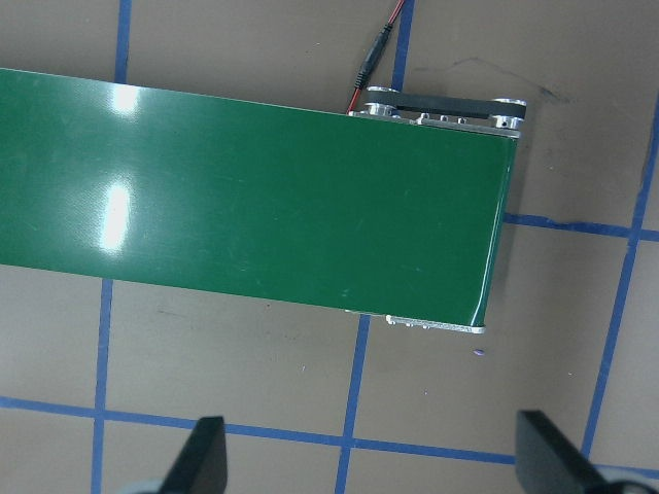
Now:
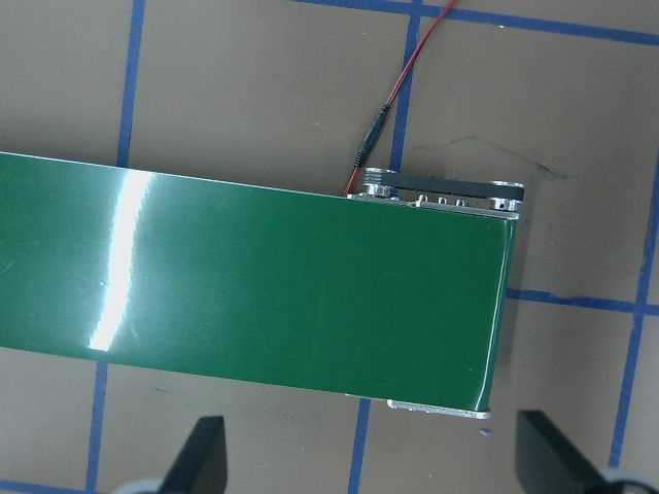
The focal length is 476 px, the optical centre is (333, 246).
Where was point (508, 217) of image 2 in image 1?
[509, 135]
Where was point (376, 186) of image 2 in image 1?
[377, 106]
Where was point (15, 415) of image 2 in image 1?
[23, 336]
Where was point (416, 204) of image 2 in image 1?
[418, 121]
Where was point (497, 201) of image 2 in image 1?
[499, 119]
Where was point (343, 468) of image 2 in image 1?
[342, 386]
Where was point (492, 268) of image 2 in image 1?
[492, 186]
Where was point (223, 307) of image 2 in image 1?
[226, 224]
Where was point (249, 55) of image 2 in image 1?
out of view
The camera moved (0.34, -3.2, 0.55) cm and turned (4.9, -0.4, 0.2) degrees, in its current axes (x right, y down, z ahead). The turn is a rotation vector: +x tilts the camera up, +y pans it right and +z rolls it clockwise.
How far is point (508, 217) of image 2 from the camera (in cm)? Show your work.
Match in image 1: (509, 135)
Lens distortion: small
With the camera's turn undone = (509, 135) rotated by (-4.9, 0.4, -0.2) degrees = (510, 176)
Shift in y = 176 - 217 = -41 px
Pixels from centre = 176 - 246 = -70 px
Depth = (focal length * move down - pixels from centre * move ahead) / shift = (476 * (-3.2) - (-70) * 0.55) / (-41) = (-1523.2 - (-38.5)) / (-41) = -1484.7 / (-41) = 36.2 cm
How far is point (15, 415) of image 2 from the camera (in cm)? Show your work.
Match in image 1: (23, 336)
Lens distortion: small
With the camera's turn undone = (23, 336) rotated by (-4.9, 0.4, -0.2) degrees = (22, 380)
Shift in y = 380 - 415 = -35 px
Pixels from centre = 380 - 246 = 134 px
Depth = (focal length * move down - pixels from centre * move ahead) / shift = (476 * (-3.2) - 134 * 0.55) / (-35) = (-1523.2 - 73.7) / (-35) = -1596.9 / (-35) = 45.6 cm
